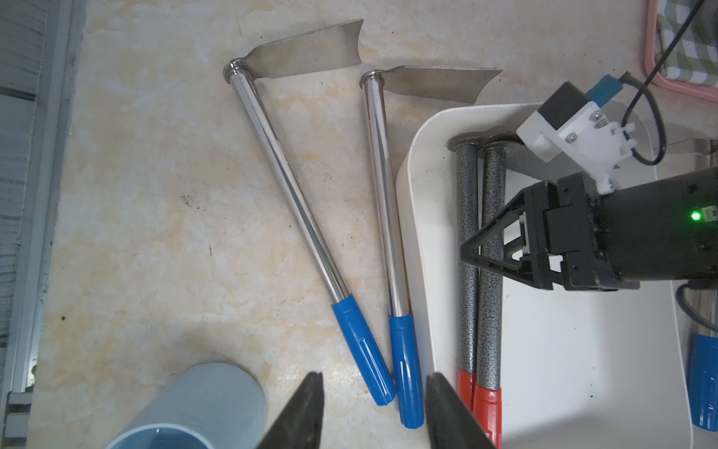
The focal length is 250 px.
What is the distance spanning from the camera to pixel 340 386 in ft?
0.886

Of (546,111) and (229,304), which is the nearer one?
(546,111)

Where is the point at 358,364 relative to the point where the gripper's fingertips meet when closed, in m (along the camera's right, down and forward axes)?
(-0.005, 0.077, 0.162)

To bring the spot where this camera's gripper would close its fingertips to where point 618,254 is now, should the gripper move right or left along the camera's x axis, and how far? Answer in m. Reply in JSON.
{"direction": "right", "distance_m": 0.142}

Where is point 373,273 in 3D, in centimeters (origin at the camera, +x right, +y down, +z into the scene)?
(1.0, 4.4, 28.1)

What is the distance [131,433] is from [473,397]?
28.5 cm

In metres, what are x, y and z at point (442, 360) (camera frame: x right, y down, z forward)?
(0.090, 0.138, 0.287)

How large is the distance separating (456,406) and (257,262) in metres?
0.238

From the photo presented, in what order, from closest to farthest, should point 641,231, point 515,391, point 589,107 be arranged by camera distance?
point 641,231 < point 589,107 < point 515,391

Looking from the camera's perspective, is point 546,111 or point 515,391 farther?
point 515,391

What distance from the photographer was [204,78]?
0.261 meters

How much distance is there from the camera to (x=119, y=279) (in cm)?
24.3

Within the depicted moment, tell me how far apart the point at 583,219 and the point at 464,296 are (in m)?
0.141

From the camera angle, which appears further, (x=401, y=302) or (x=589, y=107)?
(x=401, y=302)

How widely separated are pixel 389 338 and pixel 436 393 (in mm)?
214

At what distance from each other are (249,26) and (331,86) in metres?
0.102

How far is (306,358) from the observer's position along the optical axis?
0.874 ft

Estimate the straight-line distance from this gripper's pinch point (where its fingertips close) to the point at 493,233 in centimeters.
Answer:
14.9

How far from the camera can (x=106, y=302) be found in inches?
9.49

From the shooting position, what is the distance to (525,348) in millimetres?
296

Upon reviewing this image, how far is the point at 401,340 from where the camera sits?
26.1 centimetres

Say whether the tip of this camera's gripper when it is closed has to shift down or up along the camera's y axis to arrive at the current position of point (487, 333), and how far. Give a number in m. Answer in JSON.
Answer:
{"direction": "down", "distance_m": 0.044}

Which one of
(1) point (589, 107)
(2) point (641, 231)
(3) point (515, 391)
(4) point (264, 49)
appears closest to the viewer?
(2) point (641, 231)

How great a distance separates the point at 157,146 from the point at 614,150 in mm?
389

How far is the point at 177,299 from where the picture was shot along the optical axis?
0.822 feet

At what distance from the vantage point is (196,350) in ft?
0.824

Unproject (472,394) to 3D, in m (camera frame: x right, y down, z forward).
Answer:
(0.112, 0.157, 0.258)
